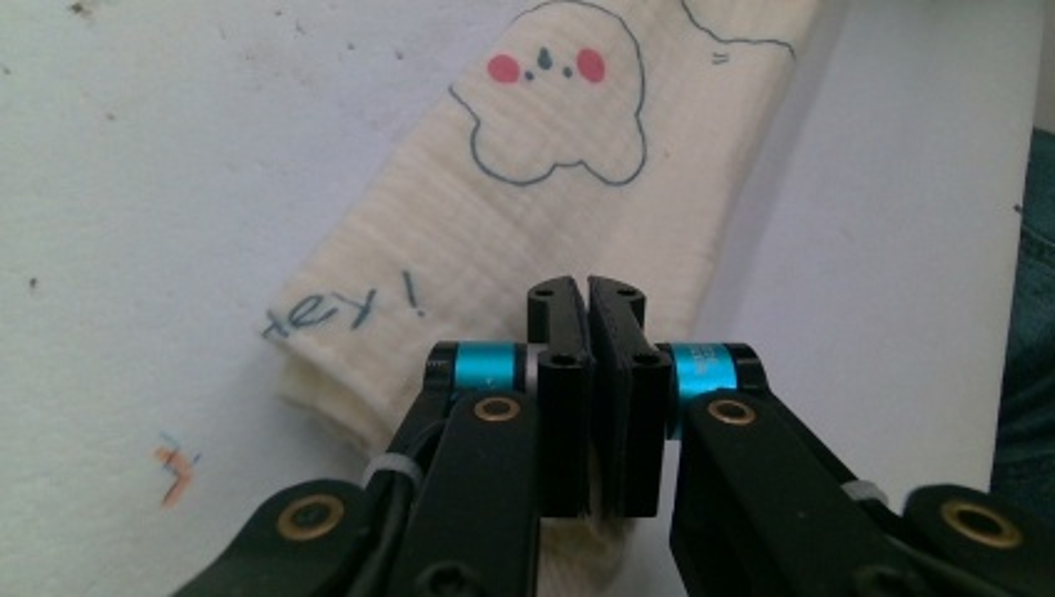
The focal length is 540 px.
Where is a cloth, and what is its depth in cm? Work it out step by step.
Pixel: (566, 172)
Opposite edges: (436, 104), (694, 314)
Span in pixels = √((694 - 436)² + (314 - 104)²) = 333 px
Physical span ≈ 7.5 cm
Depth = focal length × physical span / span in pixels = 540 × 7.5 / 333 = 12.2 cm
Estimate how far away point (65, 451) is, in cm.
10.1
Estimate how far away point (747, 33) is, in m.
0.177
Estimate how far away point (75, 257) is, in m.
0.118
